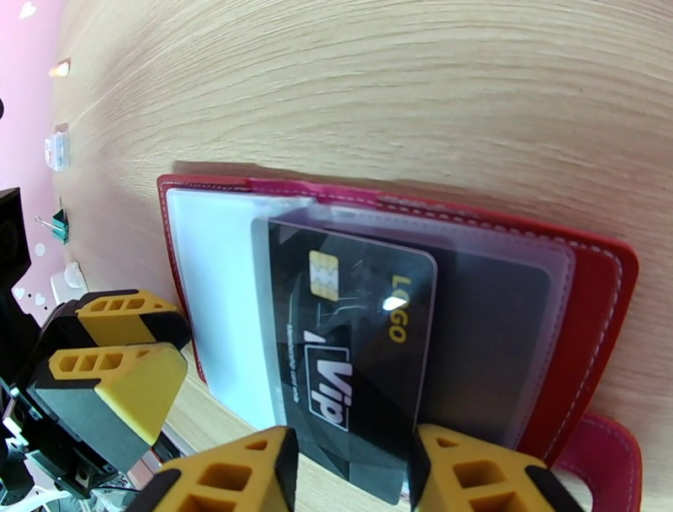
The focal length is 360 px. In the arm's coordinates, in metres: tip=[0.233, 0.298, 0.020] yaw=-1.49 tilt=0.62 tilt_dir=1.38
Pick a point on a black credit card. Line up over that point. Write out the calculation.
Black credit card: at (353, 337)
Going straight down, the gripper lands at: (363, 433)
Offset right in the image ≈ -0.003 m
Offset up in the image ≈ 0.032 m
Image right, in the arm's axes = (cos(yaw), sin(yaw)) = (cos(-1.49), sin(-1.49)) = (0.081, -0.997)
Image up, in the arm's axes = (-sin(yaw), cos(yaw)) = (0.997, 0.081)
Move = offset right * image right + offset up * image up = -0.003 * (0.081, -0.997) + 0.032 * (0.997, 0.081) = (0.032, 0.006) m
Target = tip + move = (0.233, 0.298) + (0.032, 0.006) = (0.265, 0.304) m
Length of the move = sqrt(0.032^2 + 0.006^2) = 0.033 m
Already lined up (within 0.02 m)? 0.033 >= 0.02, so no
